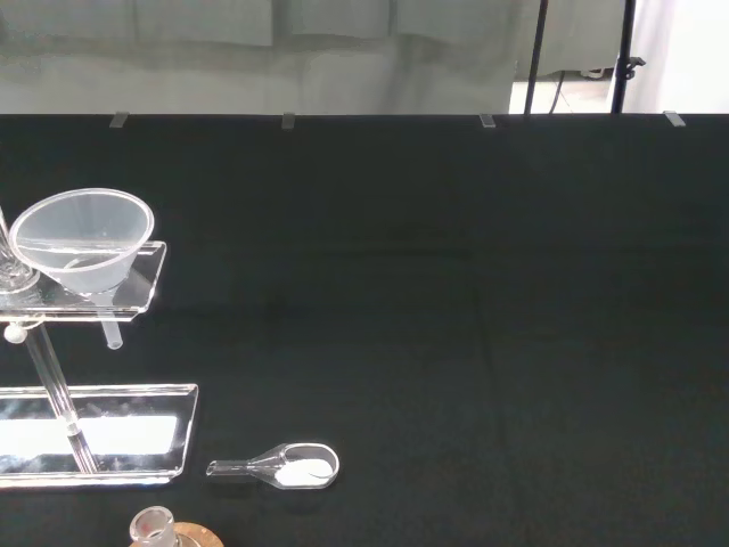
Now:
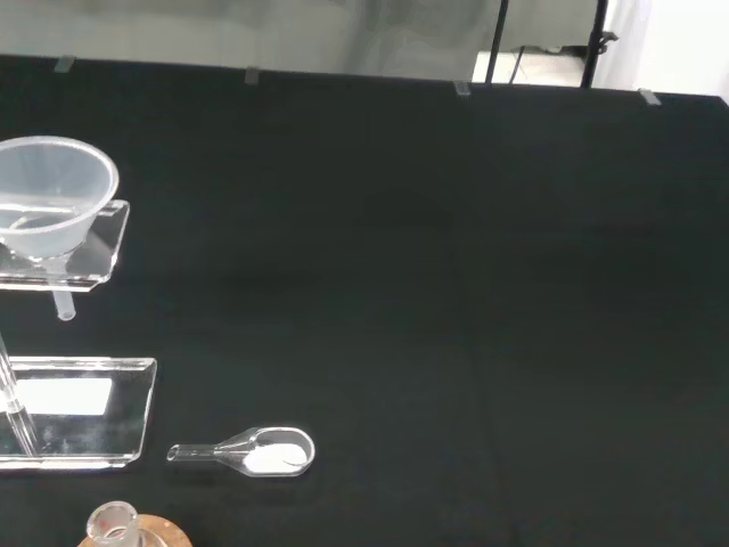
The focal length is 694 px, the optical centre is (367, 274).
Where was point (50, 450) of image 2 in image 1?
[103, 468]
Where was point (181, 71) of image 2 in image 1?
[223, 121]
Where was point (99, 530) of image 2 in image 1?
[141, 532]
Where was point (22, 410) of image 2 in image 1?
[79, 433]
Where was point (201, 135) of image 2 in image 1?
[240, 178]
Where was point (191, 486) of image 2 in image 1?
[228, 498]
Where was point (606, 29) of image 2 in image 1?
[633, 54]
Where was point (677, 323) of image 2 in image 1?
[696, 338]
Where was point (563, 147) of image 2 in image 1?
[585, 173]
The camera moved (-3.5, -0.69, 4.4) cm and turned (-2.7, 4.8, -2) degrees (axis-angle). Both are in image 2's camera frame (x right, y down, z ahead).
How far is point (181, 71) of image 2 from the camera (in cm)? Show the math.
In image 1: (223, 121)
Lens distortion: small
With the camera's turn undone = (223, 121) rotated by (2.7, -4.8, 2) degrees = (165, 77)
Shift in x = 165 - 181 = -16 px
Pixels from centre = 165 - 367 = -202 px
Depth = (focal length × move right - pixels from centre × move ahead) / shift = (694 × (-3.5) - (-202) × 4.4) / (-16) = (-2429 - (-888.8)) / (-16) = -1540.2 / (-16) = 96.3 cm
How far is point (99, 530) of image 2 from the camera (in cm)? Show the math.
In image 1: (141, 532)
Lens distortion: small
With the camera's turn undone = (141, 532) rotated by (2.7, -4.8, 2) degrees = (70, 494)
Shift in y = 494 - 530 = -36 px
Pixels from centre = 494 - 274 = 220 px
Depth = (focal length × move down - pixels from centre × move ahead) / shift = (694 × (-0.69) - 220 × 4.4) / (-36) = (-478.86 - 968) / (-36) = -1446.86 / (-36) = 40.2 cm
